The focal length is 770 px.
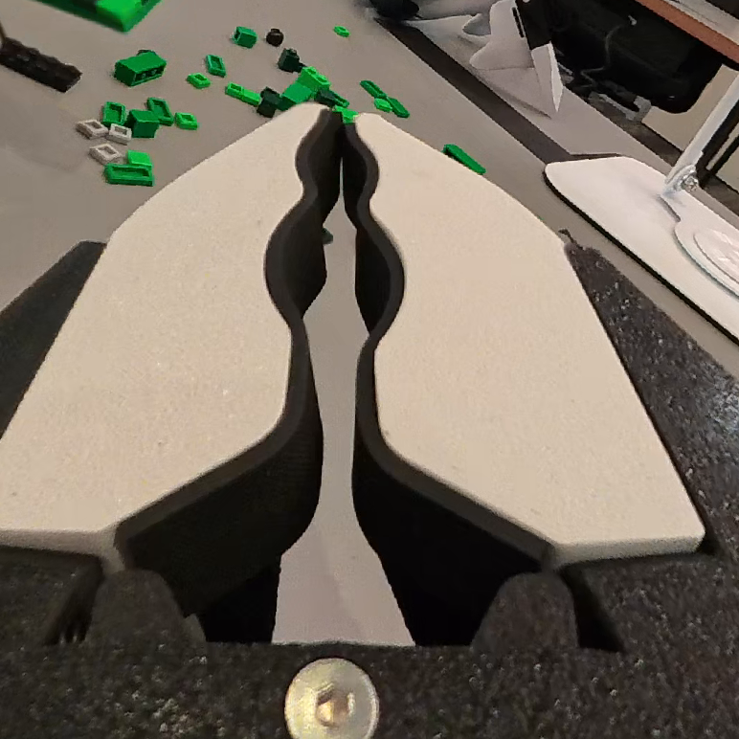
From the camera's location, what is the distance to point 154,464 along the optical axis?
2.84 inches

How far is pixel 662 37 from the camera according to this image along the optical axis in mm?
1612

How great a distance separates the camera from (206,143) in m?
0.303

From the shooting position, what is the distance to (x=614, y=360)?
0.082 m

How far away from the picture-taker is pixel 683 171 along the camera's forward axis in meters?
0.499

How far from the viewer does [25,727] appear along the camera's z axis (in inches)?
2.16

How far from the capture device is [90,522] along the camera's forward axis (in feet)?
0.224

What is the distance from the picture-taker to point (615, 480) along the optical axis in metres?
0.074

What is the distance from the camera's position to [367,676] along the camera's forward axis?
0.058m
